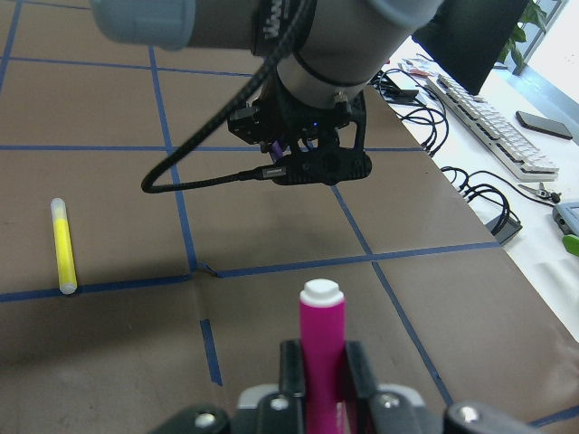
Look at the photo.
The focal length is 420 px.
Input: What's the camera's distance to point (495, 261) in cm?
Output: about 63.1 cm
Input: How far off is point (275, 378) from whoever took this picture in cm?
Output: about 42.2 cm
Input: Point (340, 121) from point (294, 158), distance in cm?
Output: about 4.8 cm
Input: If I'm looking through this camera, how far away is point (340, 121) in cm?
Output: about 33.4 cm
